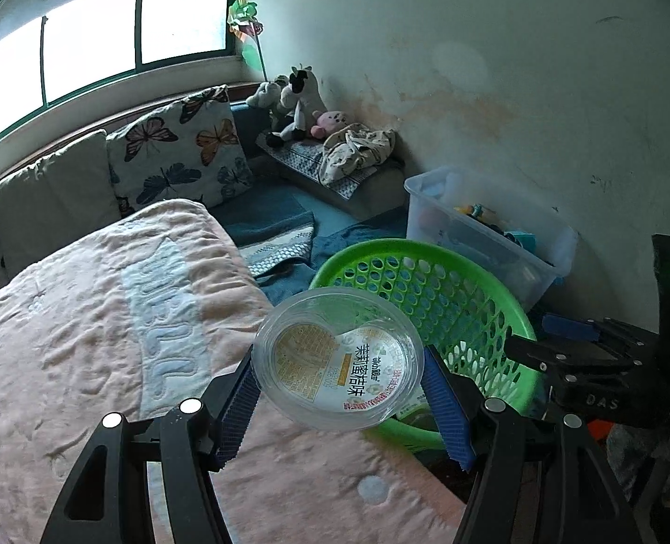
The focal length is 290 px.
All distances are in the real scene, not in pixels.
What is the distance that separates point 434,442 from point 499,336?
206 mm

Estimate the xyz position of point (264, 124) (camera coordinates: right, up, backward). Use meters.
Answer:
(-0.335, 0.699, -1.209)

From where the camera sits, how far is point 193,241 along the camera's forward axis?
0.375 meters

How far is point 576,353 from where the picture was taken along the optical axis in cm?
12.3

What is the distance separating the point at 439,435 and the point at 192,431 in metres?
0.188

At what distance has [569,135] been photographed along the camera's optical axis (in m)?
0.506

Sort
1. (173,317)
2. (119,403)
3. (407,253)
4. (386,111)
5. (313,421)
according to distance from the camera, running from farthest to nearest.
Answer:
(386,111) > (407,253) > (173,317) > (119,403) > (313,421)

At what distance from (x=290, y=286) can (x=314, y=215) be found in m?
0.376

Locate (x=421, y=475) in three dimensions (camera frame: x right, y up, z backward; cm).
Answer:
(6.5, -15.3, -17.1)

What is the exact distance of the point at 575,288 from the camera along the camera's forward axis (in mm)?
648

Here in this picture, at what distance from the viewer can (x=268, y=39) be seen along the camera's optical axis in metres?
1.189

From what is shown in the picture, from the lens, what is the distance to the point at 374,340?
0.122 meters

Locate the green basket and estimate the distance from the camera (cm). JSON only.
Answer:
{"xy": [482, 305], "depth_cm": 35.4}

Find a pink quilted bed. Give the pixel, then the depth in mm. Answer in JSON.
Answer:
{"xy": [107, 342], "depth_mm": 236}

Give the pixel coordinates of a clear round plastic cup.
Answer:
(339, 358)

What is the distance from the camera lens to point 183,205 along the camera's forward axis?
441 millimetres

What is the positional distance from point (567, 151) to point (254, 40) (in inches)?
57.14

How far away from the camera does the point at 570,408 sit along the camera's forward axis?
0.101 meters

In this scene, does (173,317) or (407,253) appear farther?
(407,253)

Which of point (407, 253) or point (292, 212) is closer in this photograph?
point (407, 253)
